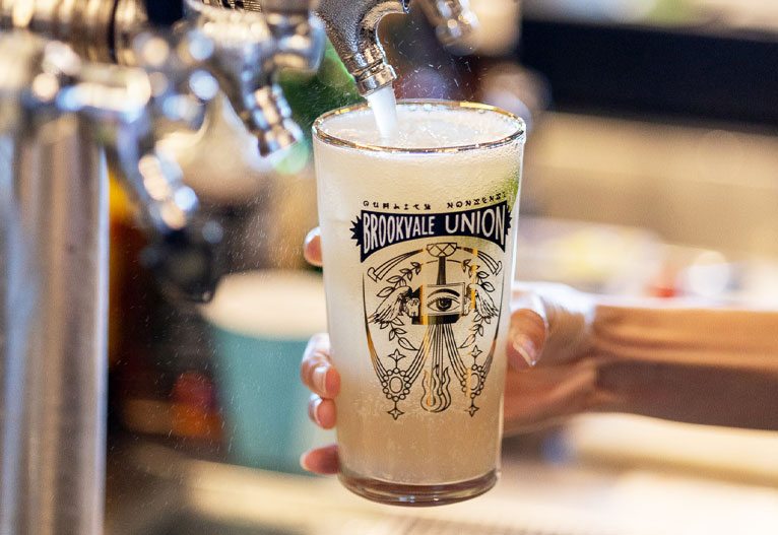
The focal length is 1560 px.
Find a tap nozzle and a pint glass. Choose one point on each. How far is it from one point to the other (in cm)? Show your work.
Tap nozzle: pixel (269, 120), depth ~ 62.9 cm
Pint glass: pixel (417, 292), depth ~ 61.0 cm
Gap across the image ~ 9.2 cm
Depth gap = 62.9 - 61.0 = 1.9 cm
Distance = sqrt(gap across the image**2 + depth gap**2) = sqrt(9.2**2 + 1.9**2) = 9.4 cm
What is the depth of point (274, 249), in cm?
68.1
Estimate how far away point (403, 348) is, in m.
0.623
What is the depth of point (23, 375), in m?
0.634
